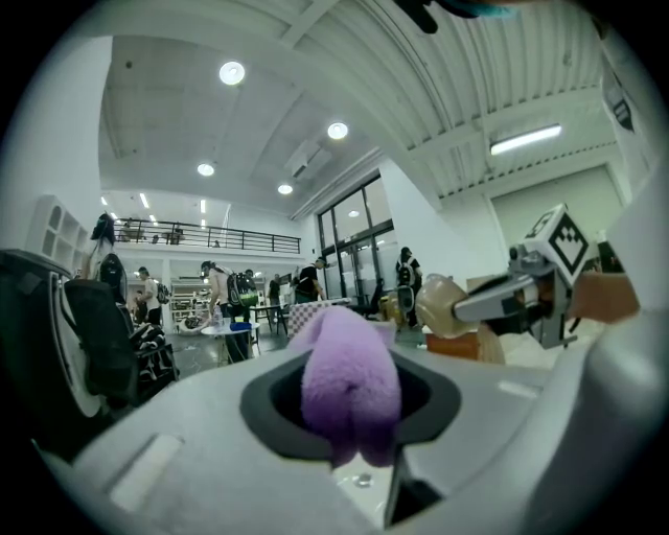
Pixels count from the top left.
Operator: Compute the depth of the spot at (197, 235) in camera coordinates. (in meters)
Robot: About 4.433 m.
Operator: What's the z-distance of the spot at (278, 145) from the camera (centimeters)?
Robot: About 433.3 cm.
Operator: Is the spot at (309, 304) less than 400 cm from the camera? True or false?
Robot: True.
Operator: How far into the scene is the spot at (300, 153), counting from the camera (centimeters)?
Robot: About 438.7 cm.
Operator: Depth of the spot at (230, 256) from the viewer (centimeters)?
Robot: About 489.6 cm.
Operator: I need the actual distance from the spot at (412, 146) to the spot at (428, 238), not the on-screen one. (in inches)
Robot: About 94.2 in.
